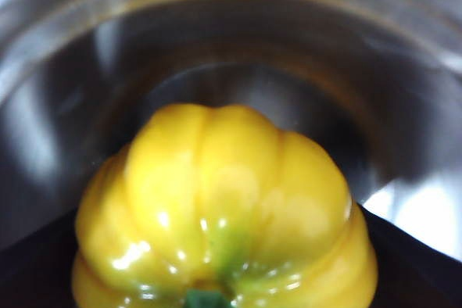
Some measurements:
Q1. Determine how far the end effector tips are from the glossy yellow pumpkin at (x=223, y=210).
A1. approximately 0.054 metres

